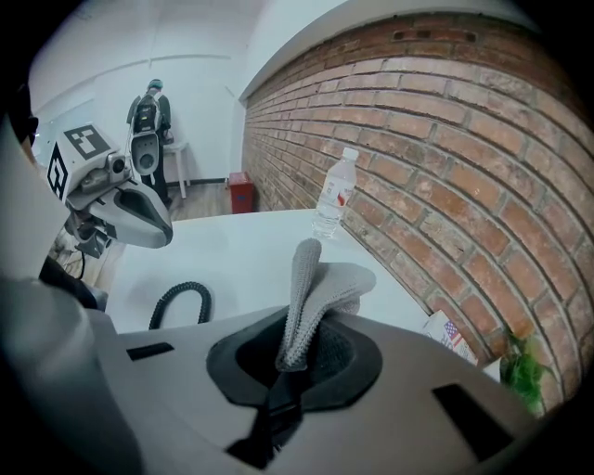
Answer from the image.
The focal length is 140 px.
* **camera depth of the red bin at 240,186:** 117 cm.
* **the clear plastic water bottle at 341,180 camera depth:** 28 cm.
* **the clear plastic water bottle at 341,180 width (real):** 6 cm.
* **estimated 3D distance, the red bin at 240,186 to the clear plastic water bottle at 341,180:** 113 cm.
